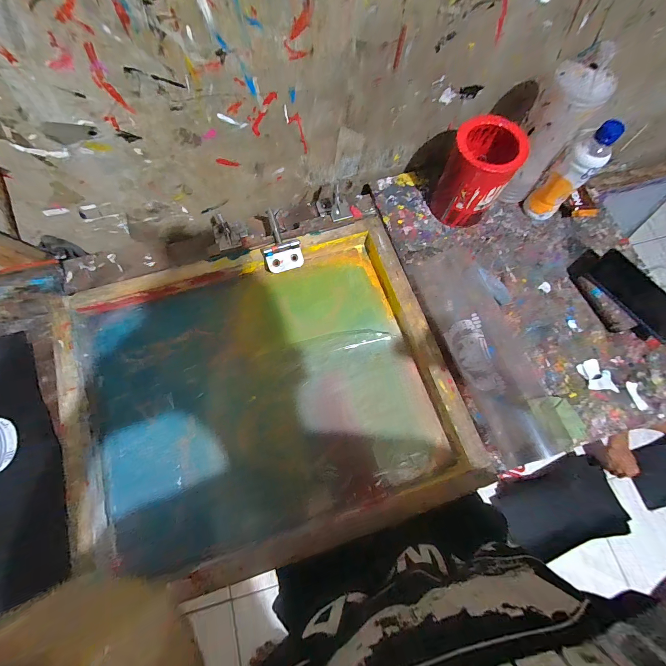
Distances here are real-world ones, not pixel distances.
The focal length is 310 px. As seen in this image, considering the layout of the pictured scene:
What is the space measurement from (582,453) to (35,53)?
5.164ft

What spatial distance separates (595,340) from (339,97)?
22.46 inches

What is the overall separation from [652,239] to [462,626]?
1981mm

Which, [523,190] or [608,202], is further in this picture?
[608,202]

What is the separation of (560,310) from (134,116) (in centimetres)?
71.5

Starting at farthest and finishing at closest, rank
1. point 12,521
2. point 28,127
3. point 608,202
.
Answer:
1. point 608,202
2. point 12,521
3. point 28,127

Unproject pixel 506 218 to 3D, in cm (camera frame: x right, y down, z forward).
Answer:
(33.6, -22.2, 59.8)

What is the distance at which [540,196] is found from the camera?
1.837 ft

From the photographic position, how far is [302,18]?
1.171 feet

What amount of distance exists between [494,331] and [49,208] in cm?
75.4

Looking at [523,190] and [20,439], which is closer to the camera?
[20,439]

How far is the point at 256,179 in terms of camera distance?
55.2 cm

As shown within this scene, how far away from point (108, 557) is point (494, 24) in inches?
34.49

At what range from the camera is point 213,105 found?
1.377 feet

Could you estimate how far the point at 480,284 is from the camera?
54.3 centimetres

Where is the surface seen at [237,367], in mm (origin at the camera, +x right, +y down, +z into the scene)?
(-152, 54, 492)

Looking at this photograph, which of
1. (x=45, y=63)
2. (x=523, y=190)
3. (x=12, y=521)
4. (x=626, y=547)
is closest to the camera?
(x=45, y=63)

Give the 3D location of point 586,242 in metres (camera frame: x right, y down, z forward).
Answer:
(0.486, -0.174, 0.593)

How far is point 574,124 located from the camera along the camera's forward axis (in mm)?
459

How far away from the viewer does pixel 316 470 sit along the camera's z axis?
443 mm

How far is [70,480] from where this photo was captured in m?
0.413

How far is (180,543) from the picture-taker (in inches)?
16.38
